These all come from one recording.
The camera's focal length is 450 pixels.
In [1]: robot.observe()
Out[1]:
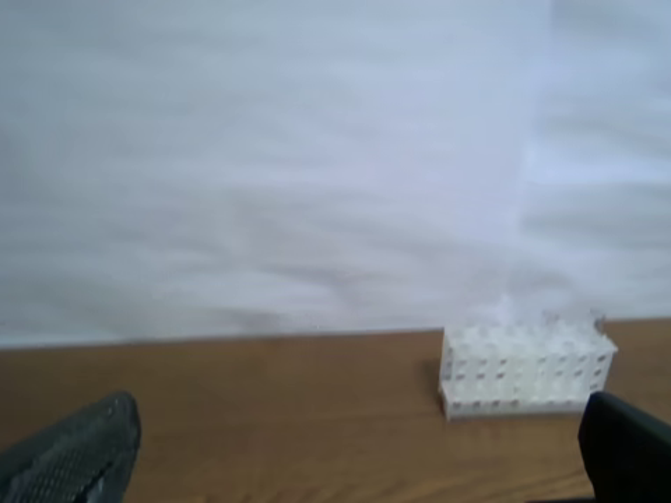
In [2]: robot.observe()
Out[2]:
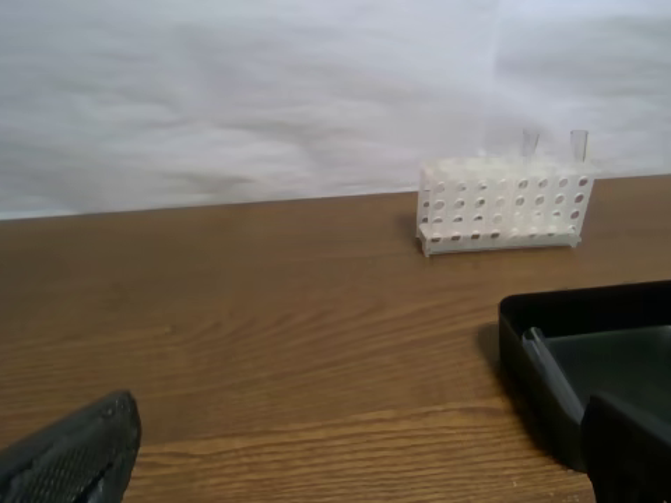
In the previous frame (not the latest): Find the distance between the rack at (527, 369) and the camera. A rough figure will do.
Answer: Approx. 49 centimetres.
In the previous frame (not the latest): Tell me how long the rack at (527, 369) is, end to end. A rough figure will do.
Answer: Approx. 19 centimetres.
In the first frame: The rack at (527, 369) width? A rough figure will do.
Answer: Approx. 10 centimetres.
